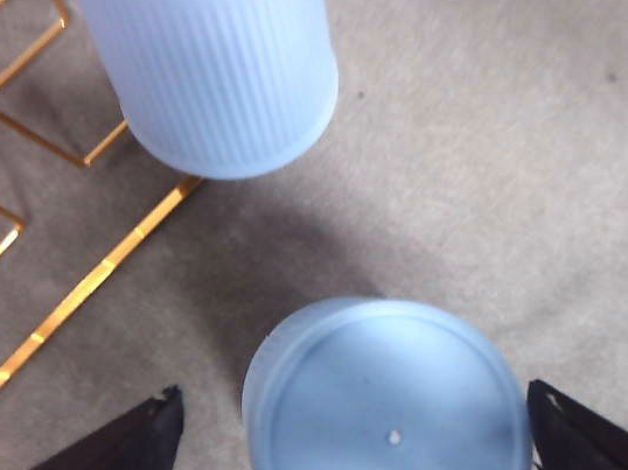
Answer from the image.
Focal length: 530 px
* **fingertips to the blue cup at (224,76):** 9.8 centimeters
